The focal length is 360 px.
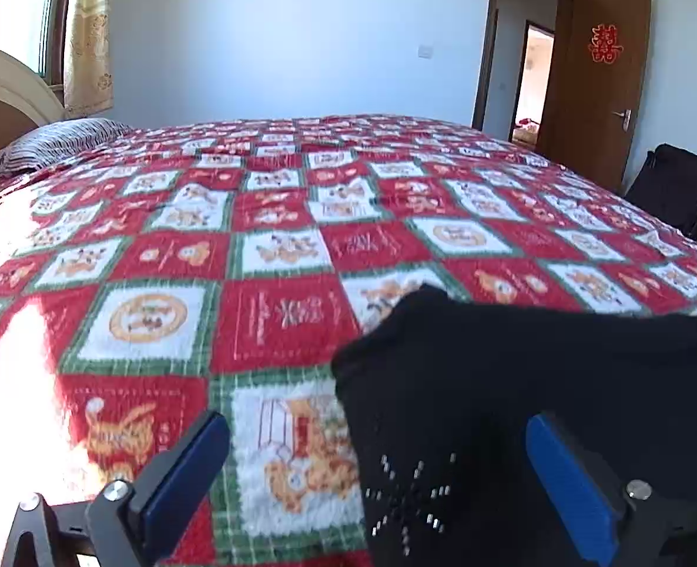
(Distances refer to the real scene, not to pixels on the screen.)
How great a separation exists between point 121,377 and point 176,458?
111 millimetres

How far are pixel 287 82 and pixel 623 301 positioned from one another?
7.419ft

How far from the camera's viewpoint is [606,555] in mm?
45

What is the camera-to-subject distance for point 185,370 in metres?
0.173

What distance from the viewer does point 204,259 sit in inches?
10.97

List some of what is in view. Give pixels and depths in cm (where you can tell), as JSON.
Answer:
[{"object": "black pants", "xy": [494, 379]}, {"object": "brown door", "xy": [598, 86], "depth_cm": 188.2}, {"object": "black bag", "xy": [674, 192], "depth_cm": 143.5}]

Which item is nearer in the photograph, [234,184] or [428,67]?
[234,184]

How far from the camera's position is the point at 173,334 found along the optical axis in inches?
7.65

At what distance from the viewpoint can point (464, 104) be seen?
7.488ft

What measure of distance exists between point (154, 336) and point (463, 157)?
72.3 centimetres

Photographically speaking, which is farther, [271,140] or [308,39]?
[308,39]

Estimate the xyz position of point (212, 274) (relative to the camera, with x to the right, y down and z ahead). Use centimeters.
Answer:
(-10.3, -0.8, 25.8)

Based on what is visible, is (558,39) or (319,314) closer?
(319,314)

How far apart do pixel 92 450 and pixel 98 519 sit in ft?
0.325

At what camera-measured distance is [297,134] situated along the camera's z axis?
0.863 meters

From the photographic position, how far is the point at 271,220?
366mm

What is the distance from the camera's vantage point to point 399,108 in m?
2.230

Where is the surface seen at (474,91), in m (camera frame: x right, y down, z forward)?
(0.881, -1.415, 2.239)
